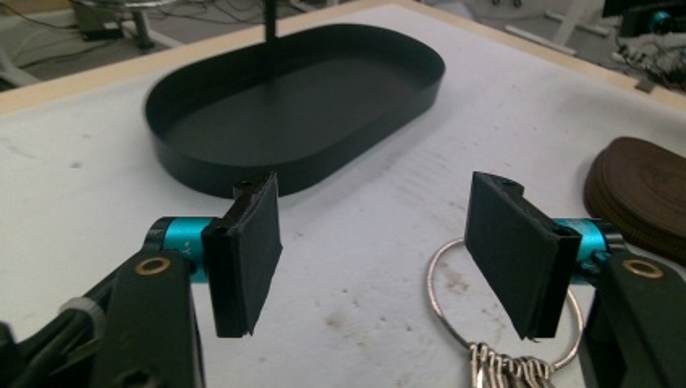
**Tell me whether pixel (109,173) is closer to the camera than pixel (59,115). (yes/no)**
yes

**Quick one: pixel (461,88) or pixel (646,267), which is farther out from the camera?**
That would be pixel (461,88).

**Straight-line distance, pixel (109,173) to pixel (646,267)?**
~10.9 inches

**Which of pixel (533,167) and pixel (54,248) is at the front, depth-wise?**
Pixel (54,248) is closest.

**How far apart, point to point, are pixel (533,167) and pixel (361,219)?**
Around 6.5 inches, point to point.

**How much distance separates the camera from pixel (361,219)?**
The depth is 9.2 inches.

